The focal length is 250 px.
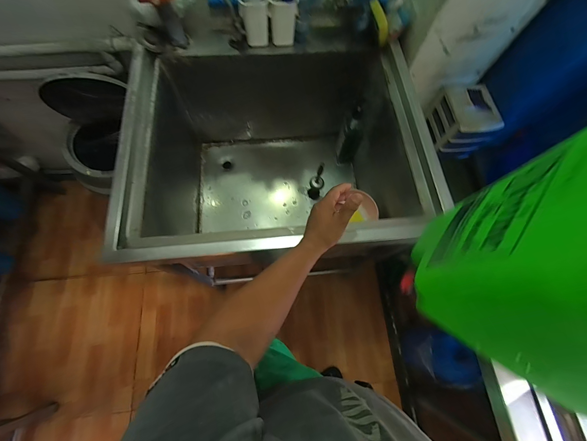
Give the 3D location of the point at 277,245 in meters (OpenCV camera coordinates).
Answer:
(-0.031, 0.048, 0.499)

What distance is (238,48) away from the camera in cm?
73.0

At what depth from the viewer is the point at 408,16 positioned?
2.241 feet

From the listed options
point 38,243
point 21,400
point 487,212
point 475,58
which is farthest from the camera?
point 38,243

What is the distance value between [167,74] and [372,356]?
145.7 cm

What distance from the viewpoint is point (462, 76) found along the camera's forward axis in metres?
0.77

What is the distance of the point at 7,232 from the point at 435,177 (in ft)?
6.44

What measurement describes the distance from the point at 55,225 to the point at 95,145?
763 mm

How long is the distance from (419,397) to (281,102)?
59.02 inches

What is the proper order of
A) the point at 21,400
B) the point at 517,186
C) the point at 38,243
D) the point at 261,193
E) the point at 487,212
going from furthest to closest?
the point at 38,243, the point at 21,400, the point at 261,193, the point at 487,212, the point at 517,186

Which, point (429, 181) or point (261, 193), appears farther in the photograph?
point (261, 193)

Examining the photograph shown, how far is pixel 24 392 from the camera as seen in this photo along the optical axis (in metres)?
1.17

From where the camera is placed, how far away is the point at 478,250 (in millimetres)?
232

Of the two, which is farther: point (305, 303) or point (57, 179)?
point (57, 179)

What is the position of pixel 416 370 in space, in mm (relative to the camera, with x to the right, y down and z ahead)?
(609, 743, 1259)

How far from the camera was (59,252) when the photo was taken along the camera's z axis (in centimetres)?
148.5

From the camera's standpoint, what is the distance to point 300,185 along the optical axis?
103.5cm

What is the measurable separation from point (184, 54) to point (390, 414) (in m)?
0.95

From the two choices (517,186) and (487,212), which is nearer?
(517,186)

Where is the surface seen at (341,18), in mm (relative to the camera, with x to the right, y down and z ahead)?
(142, -597, 750)

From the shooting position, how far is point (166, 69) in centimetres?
75.1

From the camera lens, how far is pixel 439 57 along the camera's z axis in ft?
2.32

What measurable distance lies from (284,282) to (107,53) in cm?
103.3
